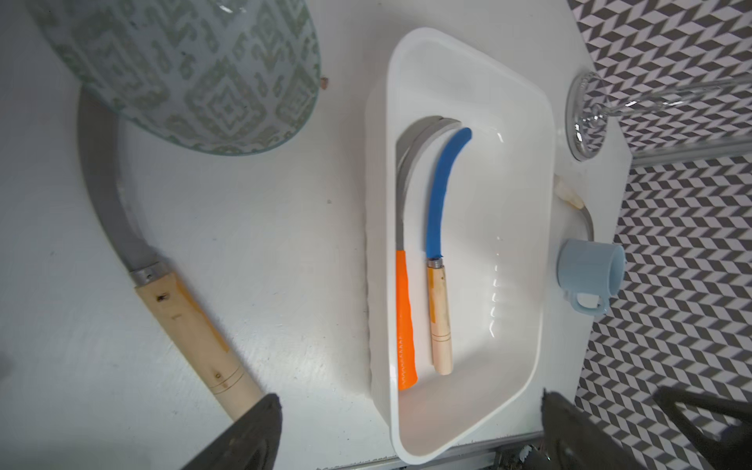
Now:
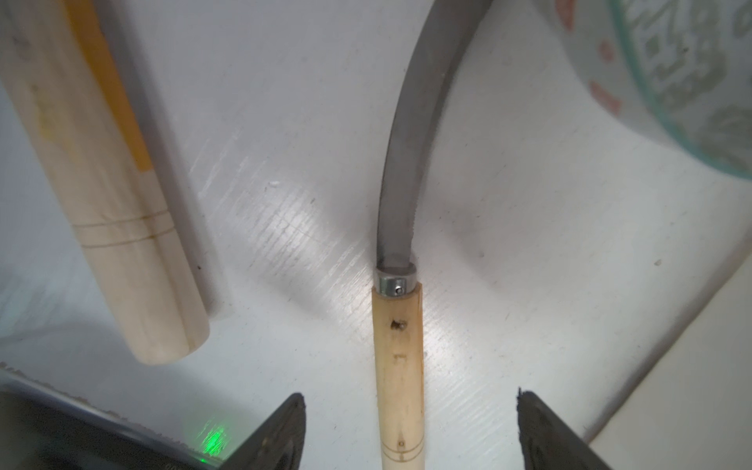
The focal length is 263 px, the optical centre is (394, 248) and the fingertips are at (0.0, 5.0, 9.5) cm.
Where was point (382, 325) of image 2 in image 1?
[151, 302]
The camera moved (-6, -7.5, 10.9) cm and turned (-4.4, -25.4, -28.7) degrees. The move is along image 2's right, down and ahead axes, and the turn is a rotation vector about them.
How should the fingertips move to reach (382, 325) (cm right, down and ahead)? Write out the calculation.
Same point in image 1: (151, 302)
Lens distortion: small
With the camera's turn undone = (151, 302) rotated by (4.4, 25.4, 28.7) degrees = (316, 202)
Shift in y = 202 - 325 = -123 px
Pixels from centre = 202 - 248 = -46 px
Depth = (focal length * move down - pixels from centre * move ahead) / shift = (263 * (-7.5) - (-46) * 10.9) / (-123) = (-1972.5 - (-501.4)) / (-123) = -1471.1 / (-123) = 12.0 cm
Right of the camera ~ -0.5 cm
Down from the camera ~ 3.3 cm
From the fingertips = (right, down, depth) - fingertips = (-0.5, 3.3, 12.0) - (0.0, 5.0, 9.5) = (-0.5, -1.7, 2.5) cm
Between the fingers? no
